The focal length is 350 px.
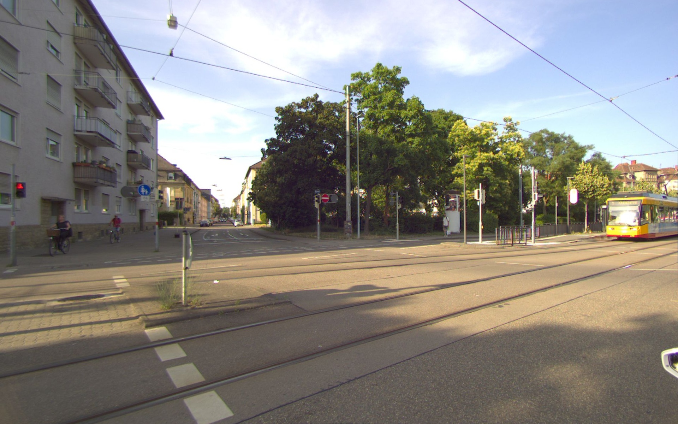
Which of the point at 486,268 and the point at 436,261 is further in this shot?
the point at 436,261

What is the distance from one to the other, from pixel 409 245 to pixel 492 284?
945 centimetres

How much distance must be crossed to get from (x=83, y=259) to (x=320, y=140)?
19.0m

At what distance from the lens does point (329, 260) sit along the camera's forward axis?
1164cm

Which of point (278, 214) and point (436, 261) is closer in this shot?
point (436, 261)

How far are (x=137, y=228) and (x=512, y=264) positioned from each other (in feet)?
132

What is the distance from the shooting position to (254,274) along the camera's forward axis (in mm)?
8822

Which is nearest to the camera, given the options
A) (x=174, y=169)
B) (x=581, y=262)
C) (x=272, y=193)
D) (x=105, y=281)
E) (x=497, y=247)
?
(x=105, y=281)

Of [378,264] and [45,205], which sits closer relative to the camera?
[378,264]

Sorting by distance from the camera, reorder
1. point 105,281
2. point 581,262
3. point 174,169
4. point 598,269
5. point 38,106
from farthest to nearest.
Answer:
1. point 174,169
2. point 38,106
3. point 581,262
4. point 598,269
5. point 105,281

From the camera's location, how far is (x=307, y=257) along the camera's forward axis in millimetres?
12327

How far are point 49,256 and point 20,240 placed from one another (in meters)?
4.72

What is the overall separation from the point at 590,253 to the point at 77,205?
29.7m

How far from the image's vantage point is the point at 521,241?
18.9 meters

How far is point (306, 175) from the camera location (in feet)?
101

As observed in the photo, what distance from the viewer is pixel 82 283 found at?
8010mm

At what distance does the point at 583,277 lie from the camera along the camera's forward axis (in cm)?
834

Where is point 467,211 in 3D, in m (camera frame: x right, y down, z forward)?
(13.28, -0.34, 36.68)

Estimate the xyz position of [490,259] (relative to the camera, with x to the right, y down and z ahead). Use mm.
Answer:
(4980, 1451, 11612)

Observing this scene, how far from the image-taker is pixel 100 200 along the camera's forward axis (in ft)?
92.5

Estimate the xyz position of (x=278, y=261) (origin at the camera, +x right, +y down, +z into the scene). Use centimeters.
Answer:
(-206, 148, 1139)

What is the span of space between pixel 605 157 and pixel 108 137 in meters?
59.0

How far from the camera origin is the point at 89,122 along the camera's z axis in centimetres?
2278
